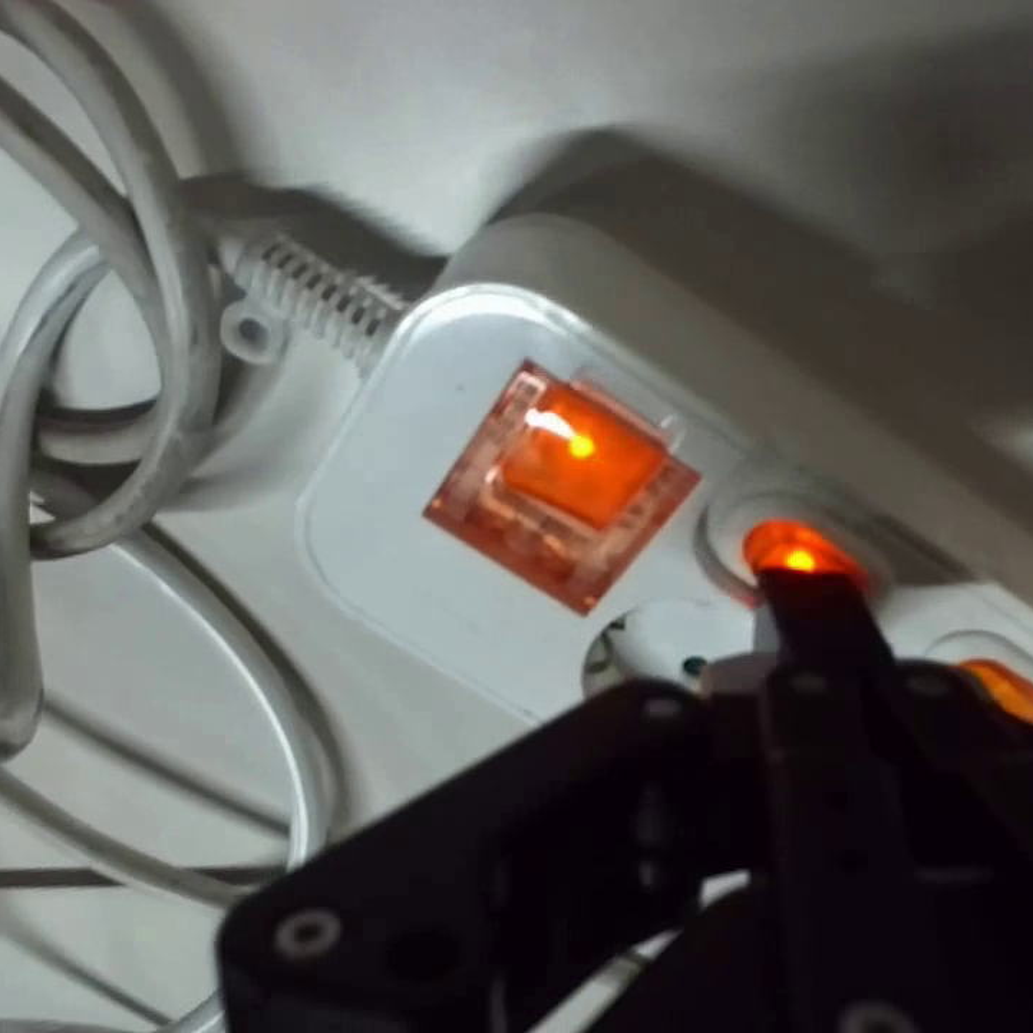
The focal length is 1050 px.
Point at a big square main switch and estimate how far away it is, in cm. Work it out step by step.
Location: (580, 459)
Edge pixels: (477, 432), (646, 544)
Apparent size = √((646 − 477)² + (544 − 432)²) = 203 px
Physical size ≈ 3.2 cm
Distance = focal length × physical size / apparent size = 1050 × 3.2 / 203 = 16.6 cm
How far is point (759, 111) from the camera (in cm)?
17.0
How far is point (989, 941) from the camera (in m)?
0.089
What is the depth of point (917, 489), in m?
0.176
